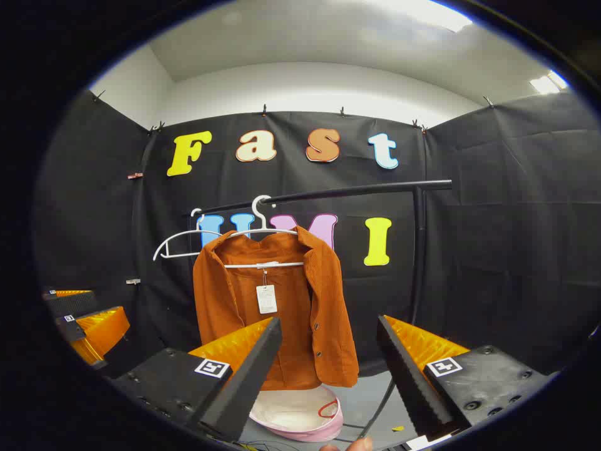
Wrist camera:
I'd like to know which is nearer the camera: pixel (x=426, y=284) or pixel (x=207, y=321).
pixel (x=207, y=321)

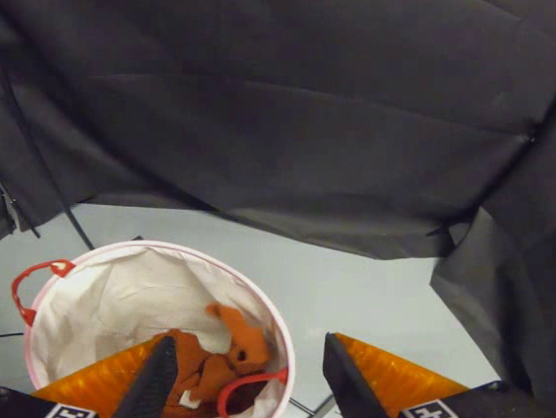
I'd like to know which is nearer the camera: pixel (x=462, y=58) or pixel (x=334, y=285).
pixel (x=462, y=58)

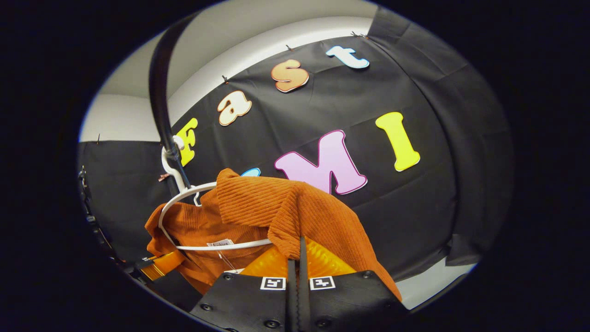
I'd like to know which is nearer the camera: pixel (x=194, y=222) or pixel (x=227, y=215).
pixel (x=227, y=215)

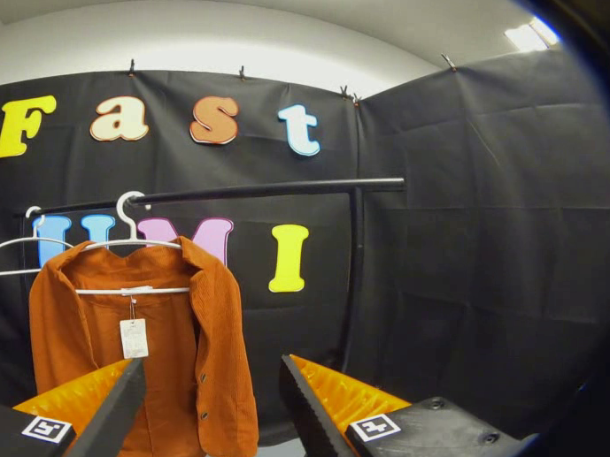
I'd like to know which is nearer the camera: pixel (x=110, y=216) or pixel (x=177, y=379).
pixel (x=177, y=379)

